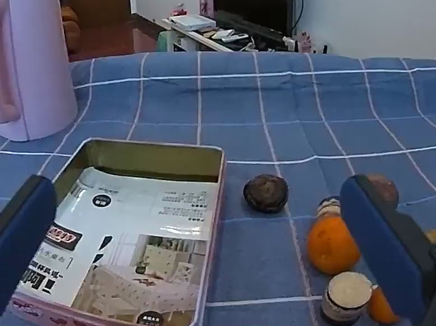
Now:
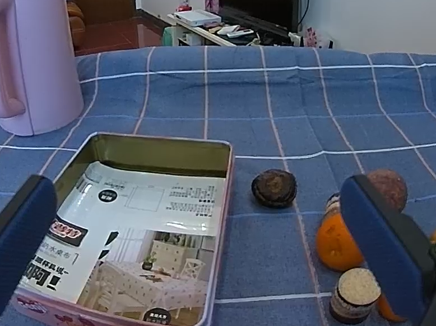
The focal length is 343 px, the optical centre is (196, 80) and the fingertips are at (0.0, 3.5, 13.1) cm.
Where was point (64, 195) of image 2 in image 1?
[60, 199]
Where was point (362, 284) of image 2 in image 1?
[352, 287]
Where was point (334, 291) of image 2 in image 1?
[324, 294]
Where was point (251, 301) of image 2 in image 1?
[243, 304]
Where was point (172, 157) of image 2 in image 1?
[165, 162]
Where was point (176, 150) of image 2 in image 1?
[168, 156]
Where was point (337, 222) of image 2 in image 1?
[328, 226]
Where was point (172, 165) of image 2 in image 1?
[165, 170]
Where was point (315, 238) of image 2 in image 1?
[306, 242]
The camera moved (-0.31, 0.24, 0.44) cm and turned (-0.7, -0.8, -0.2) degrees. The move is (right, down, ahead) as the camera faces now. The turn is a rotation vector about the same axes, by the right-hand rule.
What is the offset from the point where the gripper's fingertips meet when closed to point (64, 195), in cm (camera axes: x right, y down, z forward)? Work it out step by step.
In image 1: (60, 199)
Lens distortion: too large to triangulate
Estimated depth ~ 29.3 cm
Right of the camera ~ -12.4 cm
Down from the camera ~ 10.8 cm
Offset = (right, down, depth) - fingertips = (-12.4, 10.8, 29.3) - (0.0, 3.5, 13.1) = (-12.4, 7.3, 16.2) cm
Would the fingertips close on that exact spot? no
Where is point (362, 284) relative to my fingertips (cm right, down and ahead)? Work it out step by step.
In image 1: (352, 287)
Lens distortion: too large to triangulate
Estimated depth ~ 18.5 cm
Right of the camera ~ 11.4 cm
Down from the camera ~ 14.0 cm
Offset = (right, down, depth) - fingertips = (11.4, 14.0, 18.5) - (0.0, 3.5, 13.1) = (11.4, 10.5, 5.4) cm
Would the fingertips close on that exact spot? no
